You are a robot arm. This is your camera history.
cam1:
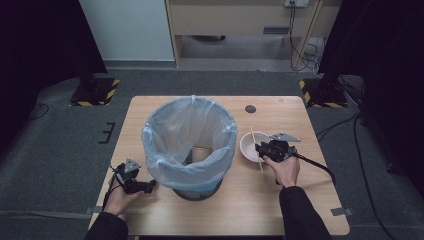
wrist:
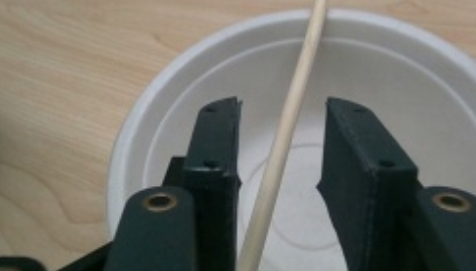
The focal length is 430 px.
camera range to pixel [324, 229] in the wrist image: 17 cm
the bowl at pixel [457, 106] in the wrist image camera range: 15 cm
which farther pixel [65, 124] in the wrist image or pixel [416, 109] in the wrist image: Pixel [65, 124] in the wrist image
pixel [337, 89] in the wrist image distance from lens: 18 cm
